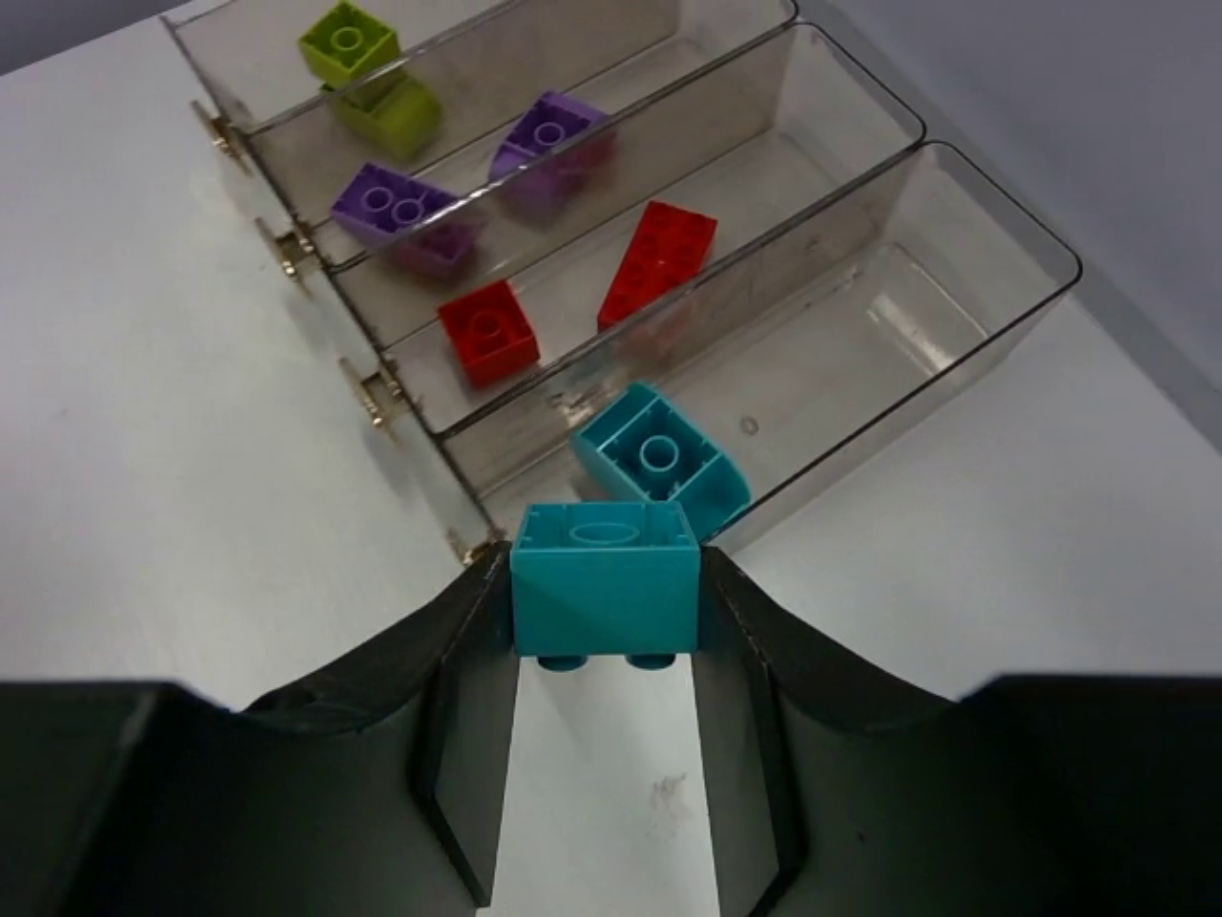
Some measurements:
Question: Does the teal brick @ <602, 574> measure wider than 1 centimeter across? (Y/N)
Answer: Y

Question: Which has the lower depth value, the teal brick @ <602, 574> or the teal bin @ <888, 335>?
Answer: teal brick

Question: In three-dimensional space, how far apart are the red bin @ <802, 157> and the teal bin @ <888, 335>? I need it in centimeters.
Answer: 10.1

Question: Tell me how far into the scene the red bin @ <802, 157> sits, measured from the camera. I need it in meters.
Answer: 0.357

